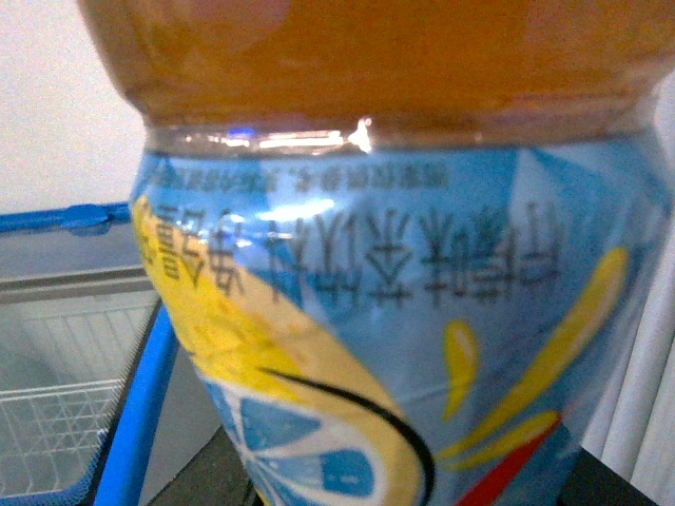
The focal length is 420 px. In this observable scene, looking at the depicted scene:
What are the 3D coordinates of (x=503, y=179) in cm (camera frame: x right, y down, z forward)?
(2.9, -1.4, 7.4)

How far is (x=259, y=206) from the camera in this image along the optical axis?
0.252 feet

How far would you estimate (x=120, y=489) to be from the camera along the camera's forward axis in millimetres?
297

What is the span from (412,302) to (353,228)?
0.050 feet

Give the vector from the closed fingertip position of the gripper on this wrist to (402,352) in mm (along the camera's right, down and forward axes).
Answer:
(2, -8, -36)

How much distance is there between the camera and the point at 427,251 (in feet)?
0.217

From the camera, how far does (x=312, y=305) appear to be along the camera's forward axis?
0.218ft

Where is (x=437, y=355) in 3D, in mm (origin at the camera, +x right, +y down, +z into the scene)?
(15, 15, 65)

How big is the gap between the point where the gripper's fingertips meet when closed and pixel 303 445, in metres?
0.026

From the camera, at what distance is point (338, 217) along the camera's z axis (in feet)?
0.230

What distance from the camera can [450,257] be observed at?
0.216ft

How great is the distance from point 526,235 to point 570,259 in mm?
11

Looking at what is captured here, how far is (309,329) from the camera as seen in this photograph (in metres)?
0.065

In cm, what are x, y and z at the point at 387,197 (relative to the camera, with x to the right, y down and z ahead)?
(0.8, -1.0, 7.0)

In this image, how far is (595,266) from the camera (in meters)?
0.078

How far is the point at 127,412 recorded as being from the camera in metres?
0.350

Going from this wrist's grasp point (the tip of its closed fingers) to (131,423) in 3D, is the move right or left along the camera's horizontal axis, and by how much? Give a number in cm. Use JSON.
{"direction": "left", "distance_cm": 17.7}

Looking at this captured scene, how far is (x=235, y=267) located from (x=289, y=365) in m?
0.025

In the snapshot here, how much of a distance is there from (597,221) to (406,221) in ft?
0.136

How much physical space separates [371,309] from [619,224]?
6.3 cm

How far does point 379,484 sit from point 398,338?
0.034 m
